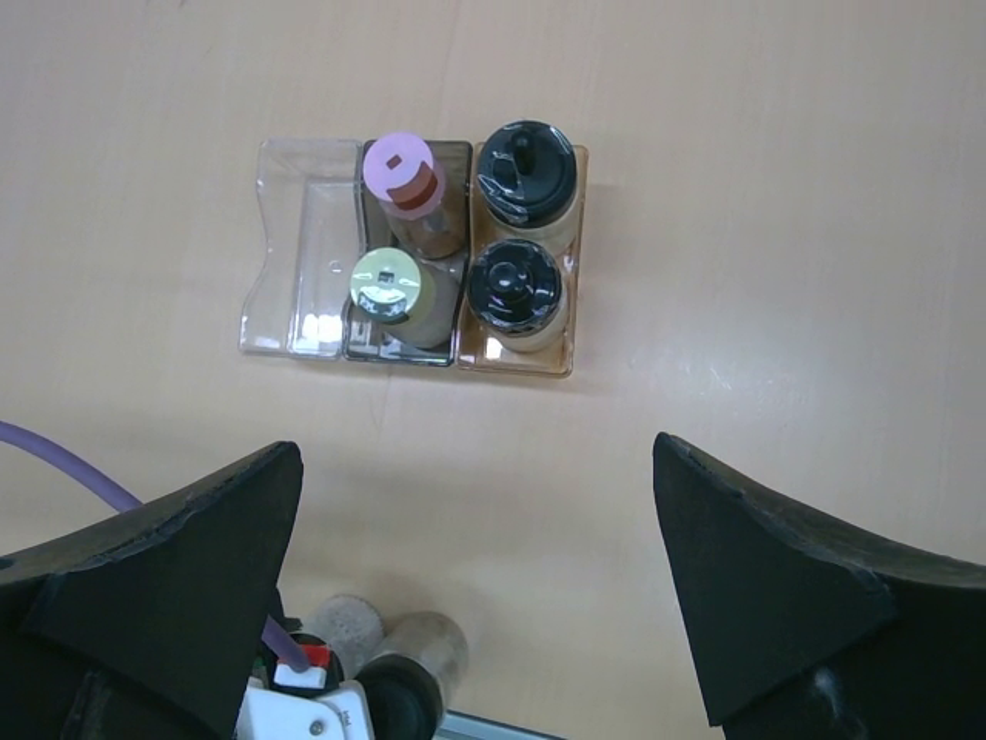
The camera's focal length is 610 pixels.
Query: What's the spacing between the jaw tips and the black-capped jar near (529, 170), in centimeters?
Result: 26 centimeters.
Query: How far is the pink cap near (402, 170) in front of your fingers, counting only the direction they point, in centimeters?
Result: 26 centimeters.
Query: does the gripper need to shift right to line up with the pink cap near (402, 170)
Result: no
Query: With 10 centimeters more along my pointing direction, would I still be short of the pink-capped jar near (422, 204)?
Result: yes
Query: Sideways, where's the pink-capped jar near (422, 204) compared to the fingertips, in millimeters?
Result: Maybe 41 millimeters to the left.
